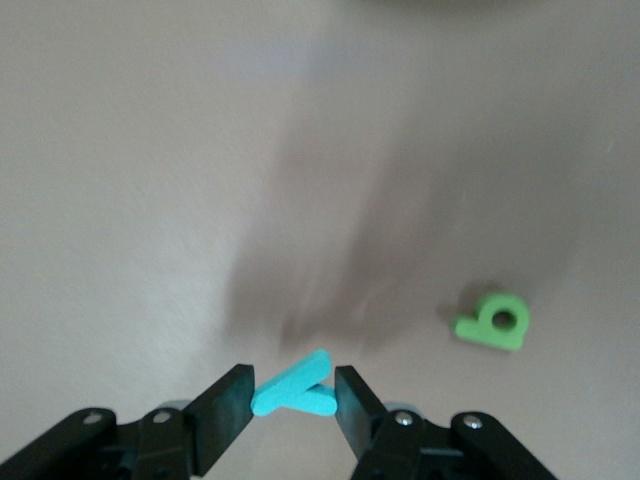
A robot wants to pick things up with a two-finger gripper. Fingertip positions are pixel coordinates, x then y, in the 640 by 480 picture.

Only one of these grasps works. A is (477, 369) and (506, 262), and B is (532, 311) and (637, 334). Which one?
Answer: A

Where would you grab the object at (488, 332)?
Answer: [[475, 361], [505, 269]]

